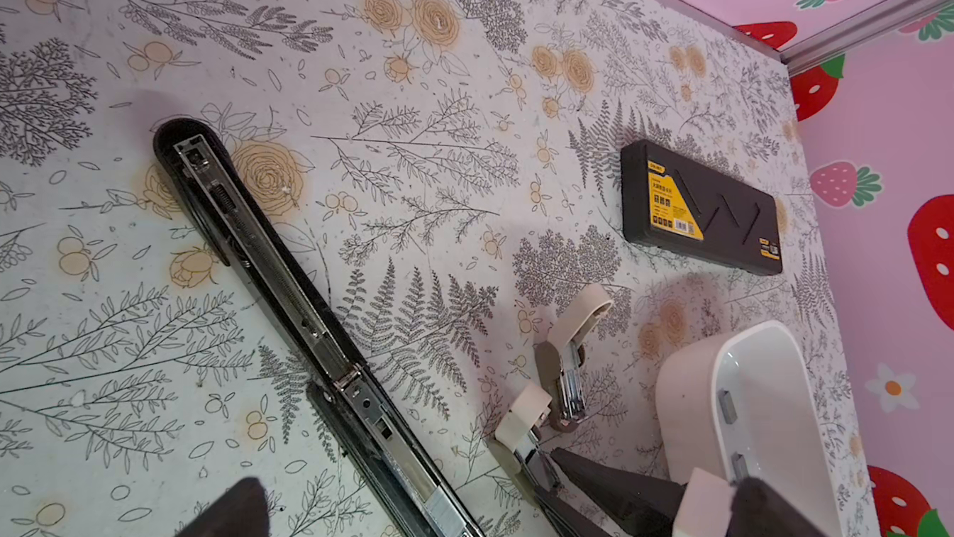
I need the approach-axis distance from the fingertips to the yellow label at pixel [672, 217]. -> That'd be 338 millimeters.
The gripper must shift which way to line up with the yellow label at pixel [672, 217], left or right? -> Should be right.
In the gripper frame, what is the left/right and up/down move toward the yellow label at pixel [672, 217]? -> It's 162 millimeters right and 101 millimeters down in the gripper's frame.
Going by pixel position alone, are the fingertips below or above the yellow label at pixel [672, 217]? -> In the camera image, the fingertips are below the yellow label at pixel [672, 217].
